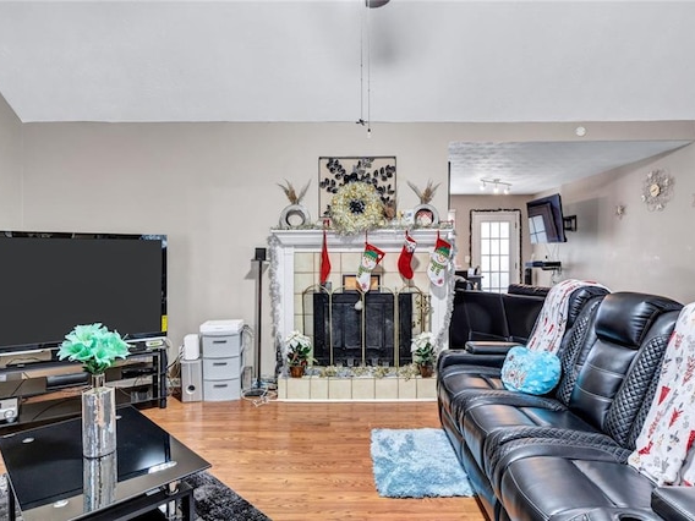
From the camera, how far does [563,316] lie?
256cm

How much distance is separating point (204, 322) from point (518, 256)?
266 inches

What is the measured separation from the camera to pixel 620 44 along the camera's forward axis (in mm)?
3380

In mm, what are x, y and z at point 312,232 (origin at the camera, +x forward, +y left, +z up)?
(3953, 326, 258)

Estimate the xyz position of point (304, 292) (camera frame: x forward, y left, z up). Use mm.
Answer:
(4088, 420, -314)

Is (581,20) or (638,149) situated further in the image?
(638,149)

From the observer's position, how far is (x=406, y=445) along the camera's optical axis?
2.74 meters

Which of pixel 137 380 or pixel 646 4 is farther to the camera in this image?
pixel 137 380

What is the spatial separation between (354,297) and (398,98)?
1915 mm

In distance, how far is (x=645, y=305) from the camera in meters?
1.98

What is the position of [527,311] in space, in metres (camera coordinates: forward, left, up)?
(4.16, -1.80, -0.51)

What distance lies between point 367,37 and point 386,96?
58cm

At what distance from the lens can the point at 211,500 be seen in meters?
2.19

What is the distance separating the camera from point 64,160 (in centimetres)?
416

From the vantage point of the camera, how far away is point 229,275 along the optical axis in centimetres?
421

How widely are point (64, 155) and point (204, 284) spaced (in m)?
1.84

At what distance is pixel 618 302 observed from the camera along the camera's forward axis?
2138 mm

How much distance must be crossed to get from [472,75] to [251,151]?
2.19 m

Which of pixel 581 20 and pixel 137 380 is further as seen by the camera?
pixel 137 380

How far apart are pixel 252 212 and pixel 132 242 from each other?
3.67 ft

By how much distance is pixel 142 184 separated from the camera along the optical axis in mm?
4191
